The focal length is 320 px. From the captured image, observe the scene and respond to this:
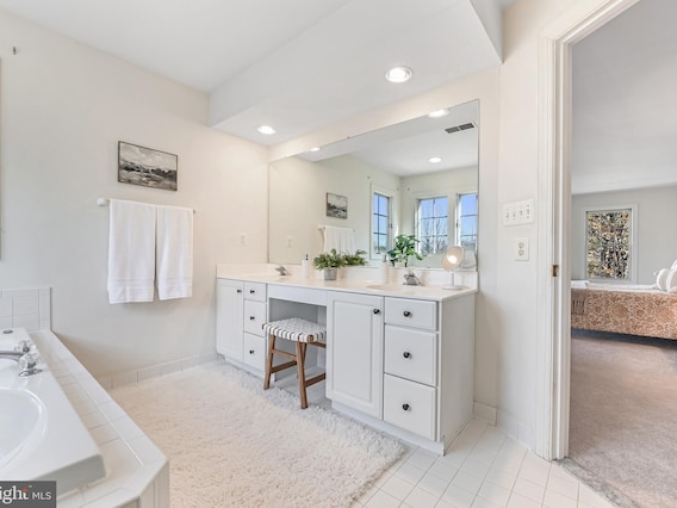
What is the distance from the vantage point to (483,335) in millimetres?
1818

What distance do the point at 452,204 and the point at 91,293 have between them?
2.49m

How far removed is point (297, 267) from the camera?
2970 millimetres

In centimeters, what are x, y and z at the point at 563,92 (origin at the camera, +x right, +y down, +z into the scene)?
(108, -78, 148)

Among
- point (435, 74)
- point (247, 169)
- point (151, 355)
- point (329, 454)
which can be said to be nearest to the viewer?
point (329, 454)

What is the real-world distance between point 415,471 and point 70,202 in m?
2.54

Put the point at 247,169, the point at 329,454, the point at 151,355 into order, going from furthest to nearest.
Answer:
the point at 247,169 > the point at 151,355 > the point at 329,454

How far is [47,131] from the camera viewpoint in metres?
2.06

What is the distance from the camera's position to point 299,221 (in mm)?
3006

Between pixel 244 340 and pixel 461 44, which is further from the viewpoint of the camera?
pixel 244 340

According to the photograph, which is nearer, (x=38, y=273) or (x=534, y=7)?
(x=534, y=7)

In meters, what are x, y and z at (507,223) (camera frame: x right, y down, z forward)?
(0.93, -0.17, 1.71)

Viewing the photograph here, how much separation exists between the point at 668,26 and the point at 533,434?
242 centimetres

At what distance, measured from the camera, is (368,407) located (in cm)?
174

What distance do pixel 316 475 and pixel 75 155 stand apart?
2381mm

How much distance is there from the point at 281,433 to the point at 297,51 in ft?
7.40

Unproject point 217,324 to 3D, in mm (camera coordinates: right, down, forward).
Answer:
(-1044, 619, 2845)

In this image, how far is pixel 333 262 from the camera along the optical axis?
8.42ft

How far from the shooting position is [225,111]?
261cm

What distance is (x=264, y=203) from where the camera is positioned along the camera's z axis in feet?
10.5

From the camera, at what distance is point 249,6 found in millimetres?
1802

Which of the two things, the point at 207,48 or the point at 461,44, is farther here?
the point at 207,48

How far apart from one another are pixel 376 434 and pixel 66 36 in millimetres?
3062
